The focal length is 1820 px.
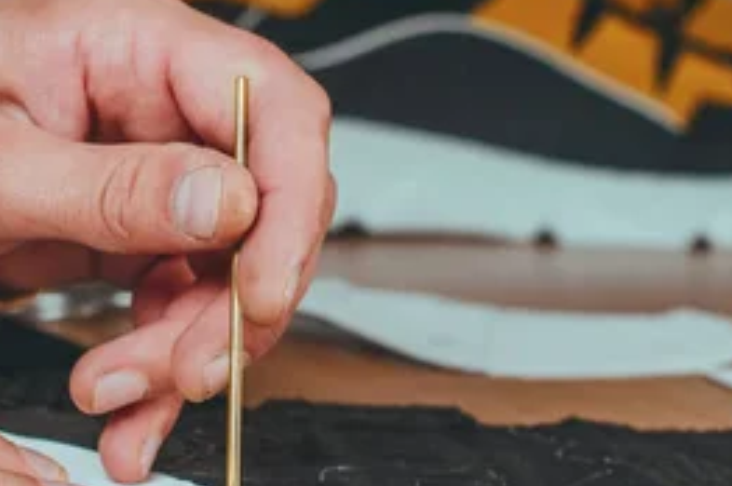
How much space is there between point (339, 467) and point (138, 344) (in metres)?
0.08

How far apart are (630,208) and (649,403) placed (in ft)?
1.58

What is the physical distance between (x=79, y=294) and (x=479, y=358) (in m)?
0.23

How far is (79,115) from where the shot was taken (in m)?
0.65

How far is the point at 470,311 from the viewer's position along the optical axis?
96 centimetres

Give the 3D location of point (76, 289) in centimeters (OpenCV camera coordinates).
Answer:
(-15, 2, 94)

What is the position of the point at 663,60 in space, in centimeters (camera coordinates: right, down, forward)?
(21, -13, 130)

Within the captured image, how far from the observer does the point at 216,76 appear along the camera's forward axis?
0.61m

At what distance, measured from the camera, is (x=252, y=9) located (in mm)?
1294

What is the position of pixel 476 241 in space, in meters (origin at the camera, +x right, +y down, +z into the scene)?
(0.08, 0.00, 1.26)

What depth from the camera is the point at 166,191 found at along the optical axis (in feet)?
1.83

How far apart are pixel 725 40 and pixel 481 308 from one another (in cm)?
50

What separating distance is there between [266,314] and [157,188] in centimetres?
5

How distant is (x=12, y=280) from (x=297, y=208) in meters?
0.19

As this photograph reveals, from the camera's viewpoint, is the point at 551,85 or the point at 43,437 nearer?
the point at 43,437

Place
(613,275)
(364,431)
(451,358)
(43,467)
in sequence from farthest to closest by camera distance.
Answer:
1. (613,275)
2. (451,358)
3. (364,431)
4. (43,467)

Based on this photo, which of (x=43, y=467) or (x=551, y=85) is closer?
(x=43, y=467)

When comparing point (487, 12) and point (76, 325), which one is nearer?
point (76, 325)

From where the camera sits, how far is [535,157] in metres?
1.24

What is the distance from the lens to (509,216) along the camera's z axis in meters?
1.24

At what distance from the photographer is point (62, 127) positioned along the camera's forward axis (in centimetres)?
65

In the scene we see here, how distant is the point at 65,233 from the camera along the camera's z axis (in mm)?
604

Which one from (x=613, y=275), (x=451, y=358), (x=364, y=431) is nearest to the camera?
(x=364, y=431)
